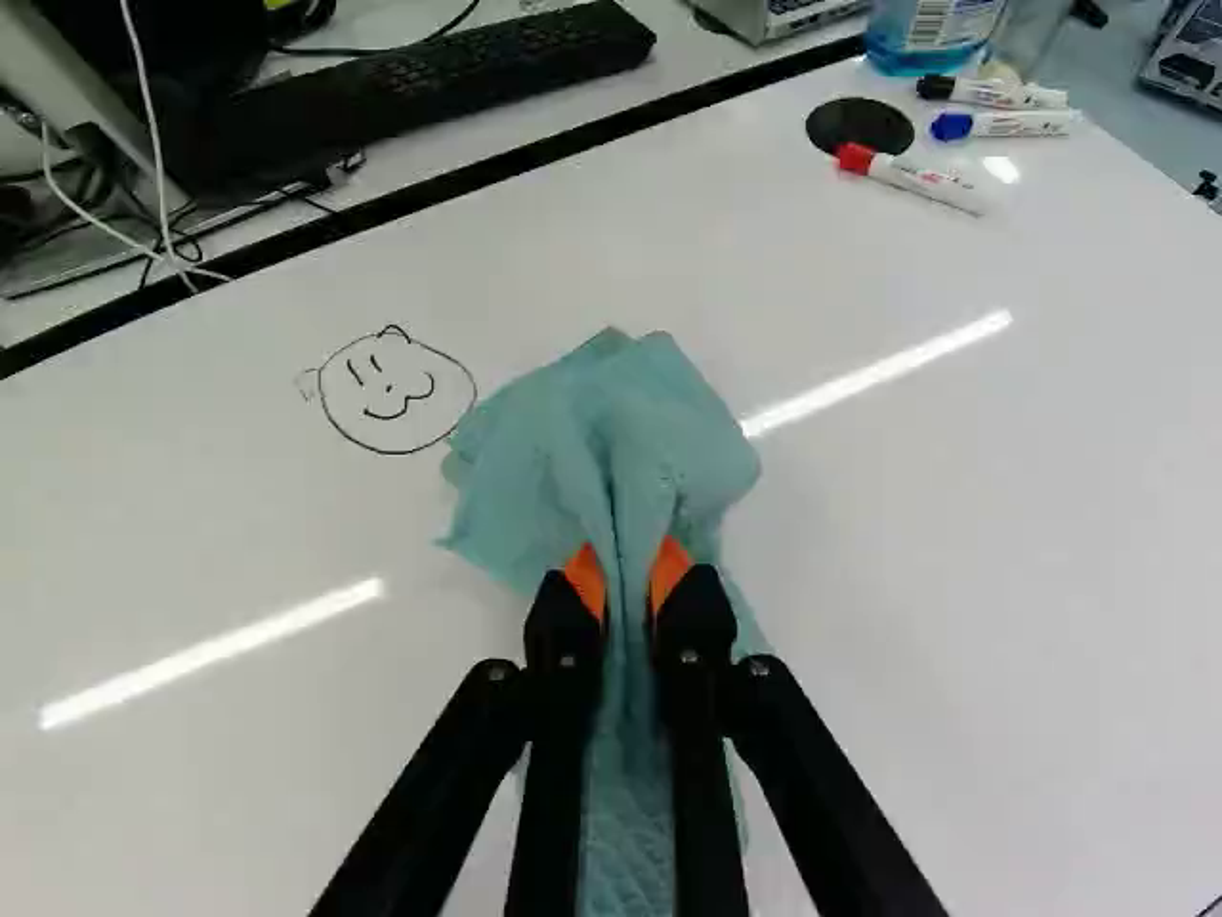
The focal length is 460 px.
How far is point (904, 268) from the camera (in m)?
0.325
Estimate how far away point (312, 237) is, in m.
0.379
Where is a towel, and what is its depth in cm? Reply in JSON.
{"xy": [613, 449], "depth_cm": 17.1}
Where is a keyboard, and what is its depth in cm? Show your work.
Position in the image: (273, 134)
Opposite edges: (169, 165), (649, 30)
Size in the image = √((649 − 169)² + (165 − 30)²) = 499 px
Physical size ≈ 43.3 cm
Depth = focal length × physical size ÷ size in the image = 460 × 43.3 ÷ 499 = 39.9 cm
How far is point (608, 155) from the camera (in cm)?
39.5
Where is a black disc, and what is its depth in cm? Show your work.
Position in the image: (867, 123)
Opposite edges: (806, 126), (911, 126)
Size in the image = 911 − 806 = 105 px
Physical size ≈ 8.9 cm
Depth = focal length × physical size ÷ size in the image = 460 × 8.9 ÷ 105 = 39.0 cm
